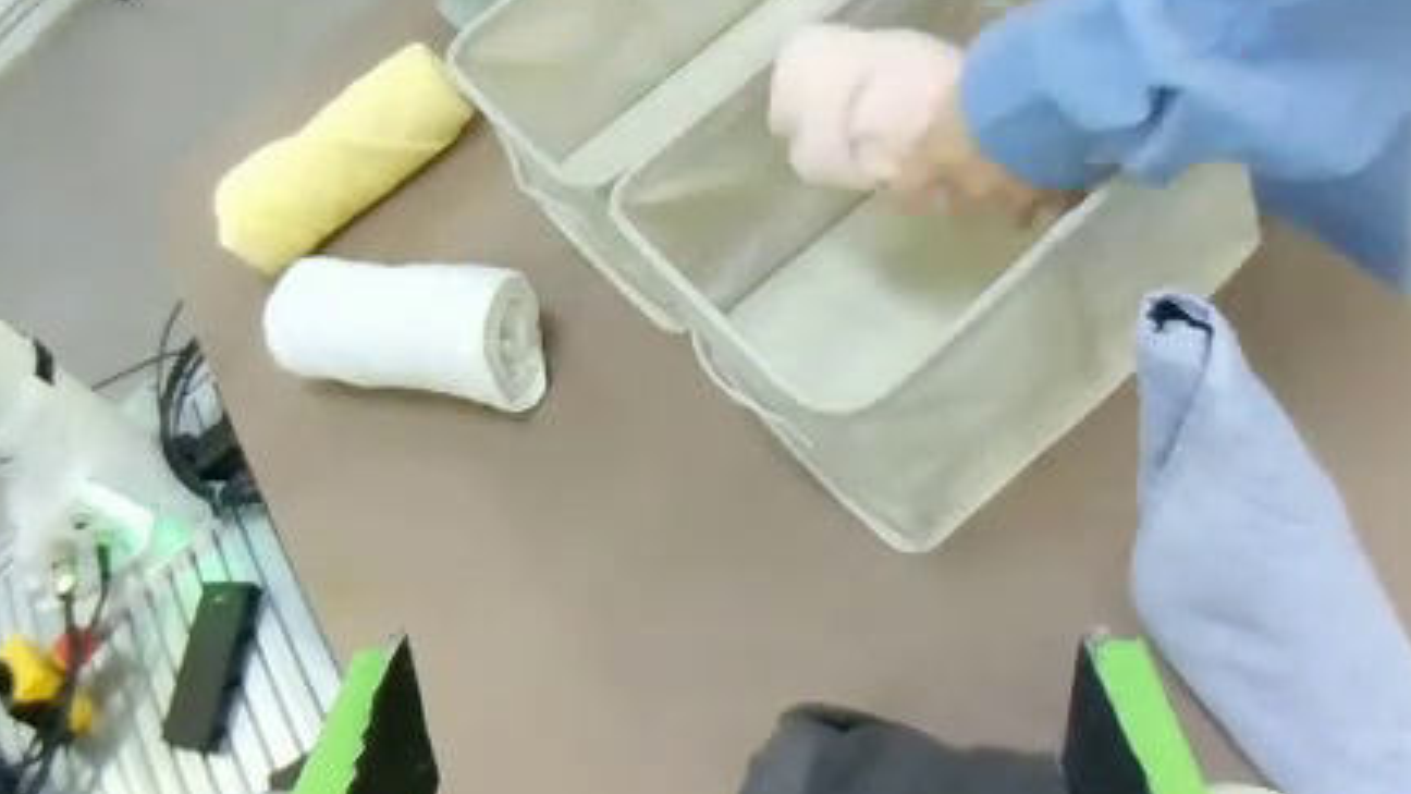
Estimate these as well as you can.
To place the towel near column 860, row 99 at the white roll near column 380, row 328, the robot would have to move it horizontally to the left in the image.
With the camera unmoved, the horizontal direction the yellow roll near column 396, row 122 must move in to be centred is right.
Camera depth of the yellow roll near column 396, row 122 relative to the towel near column 860, row 99: farther.
In image terms, the vertical direction the white roll near column 380, row 328 must move to reach the yellow roll near column 396, row 122 is up.
The way the towel near column 860, row 99 must go, vertically in the frame, to land at the white roll near column 380, row 328 is down.
